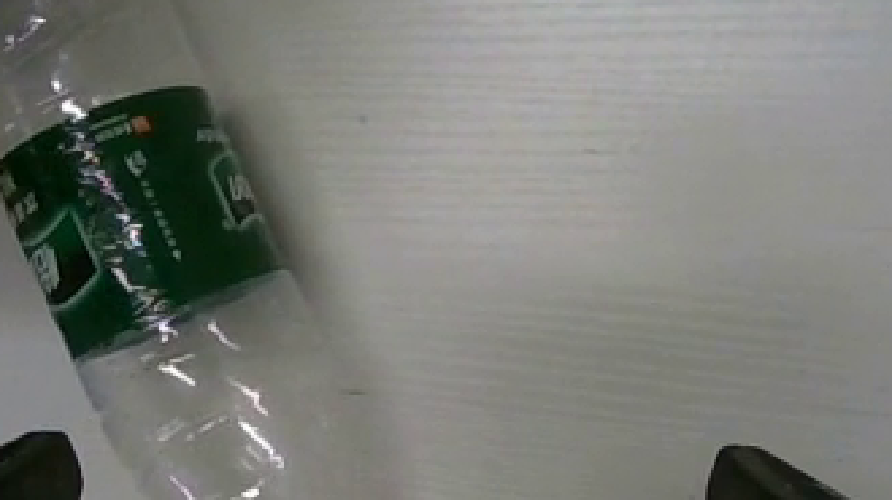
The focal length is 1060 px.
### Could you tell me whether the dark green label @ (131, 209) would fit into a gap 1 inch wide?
no

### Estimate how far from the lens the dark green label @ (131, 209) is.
approx. 10.5 inches

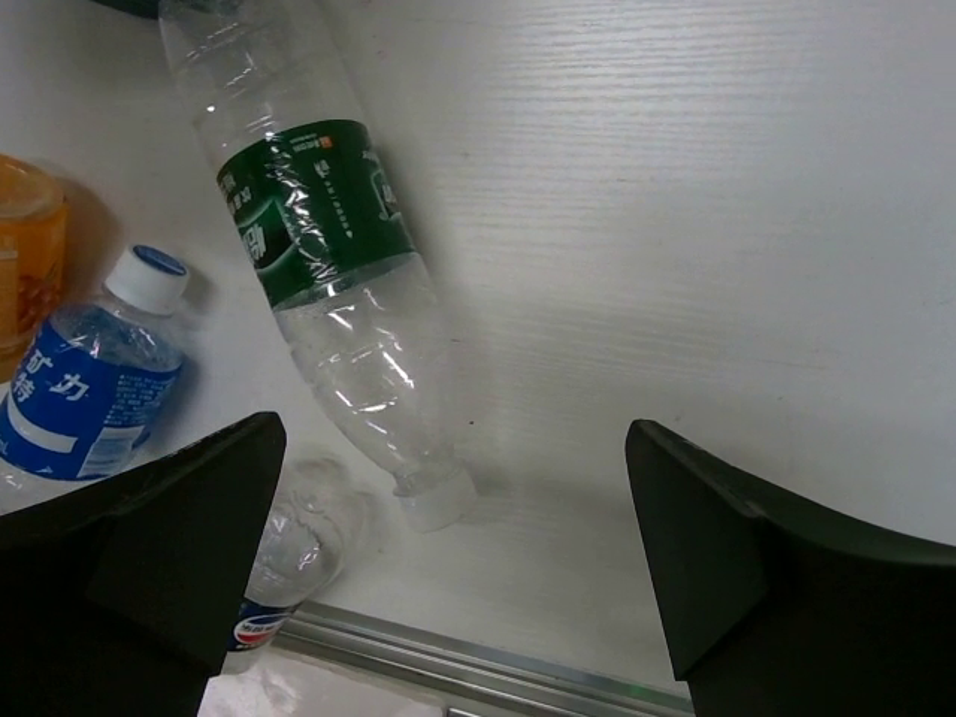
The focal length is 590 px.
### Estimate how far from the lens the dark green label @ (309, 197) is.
approx. 8.3 inches

